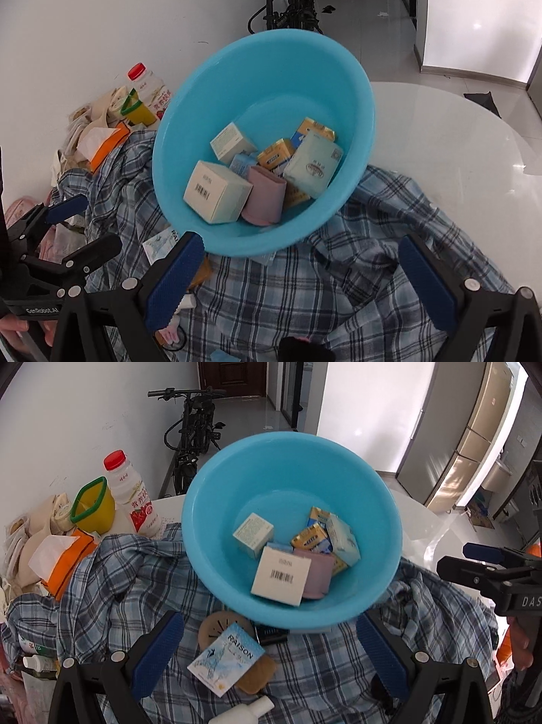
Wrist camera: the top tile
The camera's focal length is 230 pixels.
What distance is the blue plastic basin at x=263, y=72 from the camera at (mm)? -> Estimated at 346 mm.
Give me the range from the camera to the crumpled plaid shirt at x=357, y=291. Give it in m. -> Looks like 0.251 m.
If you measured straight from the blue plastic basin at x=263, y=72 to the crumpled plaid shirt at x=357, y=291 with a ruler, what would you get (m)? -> They're about 0.344 m apart.
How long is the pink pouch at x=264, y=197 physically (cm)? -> Somewhere around 7.2 cm.
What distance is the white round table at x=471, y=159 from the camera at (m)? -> Close to 0.301 m.
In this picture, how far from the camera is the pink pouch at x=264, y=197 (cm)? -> It's about 28.7 cm away.
